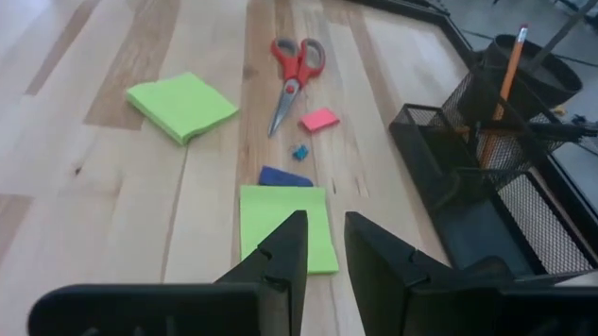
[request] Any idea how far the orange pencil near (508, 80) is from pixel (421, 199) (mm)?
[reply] 159 mm
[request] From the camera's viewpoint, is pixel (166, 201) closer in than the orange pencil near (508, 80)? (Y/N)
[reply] Y
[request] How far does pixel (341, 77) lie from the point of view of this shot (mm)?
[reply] 415 mm
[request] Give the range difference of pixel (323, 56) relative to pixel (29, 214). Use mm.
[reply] 209 mm
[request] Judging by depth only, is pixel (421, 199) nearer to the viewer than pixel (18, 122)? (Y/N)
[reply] N
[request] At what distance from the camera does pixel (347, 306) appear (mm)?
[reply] 229 mm
